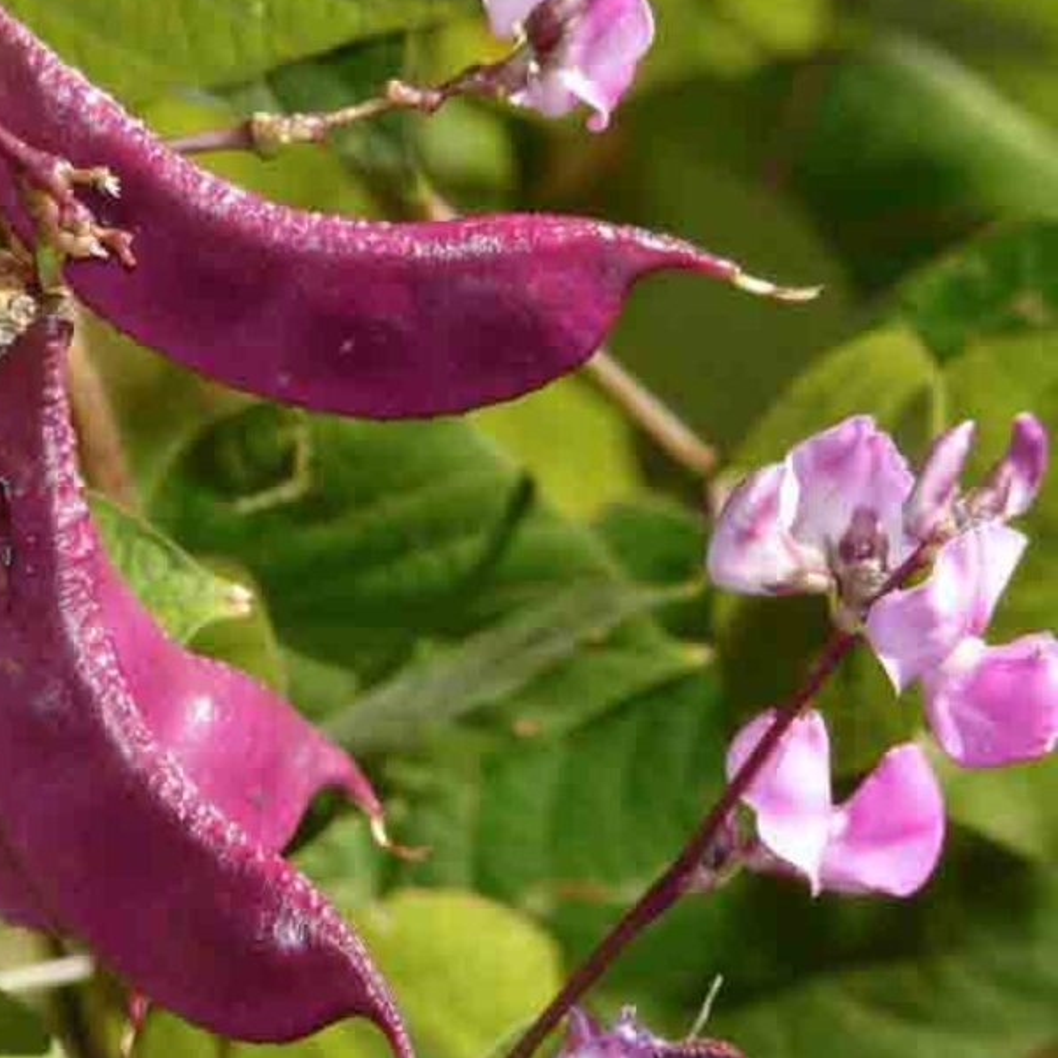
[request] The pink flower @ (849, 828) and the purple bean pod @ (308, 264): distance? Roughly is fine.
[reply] Roughly 0.08m.
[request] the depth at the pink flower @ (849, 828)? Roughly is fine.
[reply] Roughly 0.51m.
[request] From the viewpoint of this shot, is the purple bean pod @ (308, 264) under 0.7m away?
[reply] Yep.
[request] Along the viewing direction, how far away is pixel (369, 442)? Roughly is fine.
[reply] Roughly 0.67m.
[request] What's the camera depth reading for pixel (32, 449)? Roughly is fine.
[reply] Roughly 0.47m.
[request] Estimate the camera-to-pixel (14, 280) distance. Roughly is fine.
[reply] Roughly 0.48m.
